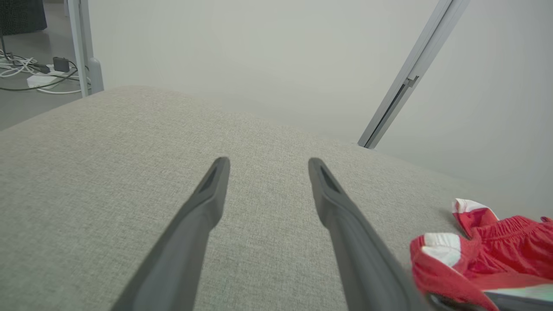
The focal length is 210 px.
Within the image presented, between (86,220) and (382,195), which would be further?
(382,195)

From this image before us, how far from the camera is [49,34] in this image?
47.19 inches

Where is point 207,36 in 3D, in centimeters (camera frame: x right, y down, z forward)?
(-21.2, -34.3, 64.4)

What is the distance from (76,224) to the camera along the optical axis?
160 millimetres

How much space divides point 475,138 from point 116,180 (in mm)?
941

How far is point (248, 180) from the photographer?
246 mm

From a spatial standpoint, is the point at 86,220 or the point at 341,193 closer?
the point at 341,193

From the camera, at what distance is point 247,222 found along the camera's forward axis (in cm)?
20.0

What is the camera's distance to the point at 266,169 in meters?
0.27

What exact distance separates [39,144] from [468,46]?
0.90 m

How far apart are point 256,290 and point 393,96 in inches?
26.89

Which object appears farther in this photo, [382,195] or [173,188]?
[382,195]

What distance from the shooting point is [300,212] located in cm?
22.7

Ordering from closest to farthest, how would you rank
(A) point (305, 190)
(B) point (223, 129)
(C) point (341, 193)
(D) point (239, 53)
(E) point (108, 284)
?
1. (C) point (341, 193)
2. (E) point (108, 284)
3. (A) point (305, 190)
4. (B) point (223, 129)
5. (D) point (239, 53)

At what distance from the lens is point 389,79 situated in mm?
631

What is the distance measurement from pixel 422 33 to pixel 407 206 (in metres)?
0.52

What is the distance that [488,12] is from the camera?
507mm

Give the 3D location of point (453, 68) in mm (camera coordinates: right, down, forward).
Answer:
(504, -230, 586)

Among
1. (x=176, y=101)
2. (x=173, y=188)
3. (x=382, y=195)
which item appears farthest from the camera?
(x=176, y=101)

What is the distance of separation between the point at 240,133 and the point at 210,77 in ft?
1.52

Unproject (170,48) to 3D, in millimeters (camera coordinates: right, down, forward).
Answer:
(-345, -326, 680)

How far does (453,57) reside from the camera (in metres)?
0.57

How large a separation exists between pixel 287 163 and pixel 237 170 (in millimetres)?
73
